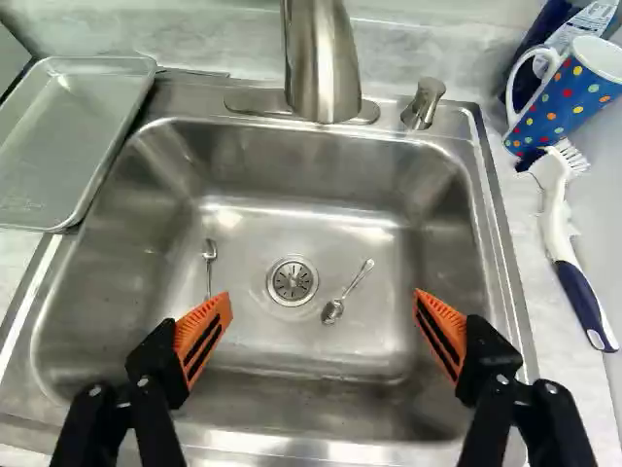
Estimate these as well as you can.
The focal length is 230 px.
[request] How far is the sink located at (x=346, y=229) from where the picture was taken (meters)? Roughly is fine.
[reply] 0.54 meters
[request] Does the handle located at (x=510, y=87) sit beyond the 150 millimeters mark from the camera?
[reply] yes
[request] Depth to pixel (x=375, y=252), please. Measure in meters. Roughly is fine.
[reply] 0.53 meters
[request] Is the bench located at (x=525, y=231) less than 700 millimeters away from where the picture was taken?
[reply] yes
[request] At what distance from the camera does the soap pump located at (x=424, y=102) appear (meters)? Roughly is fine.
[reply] 0.35 meters
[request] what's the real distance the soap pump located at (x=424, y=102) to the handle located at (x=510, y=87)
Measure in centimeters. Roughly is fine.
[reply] 12 centimeters
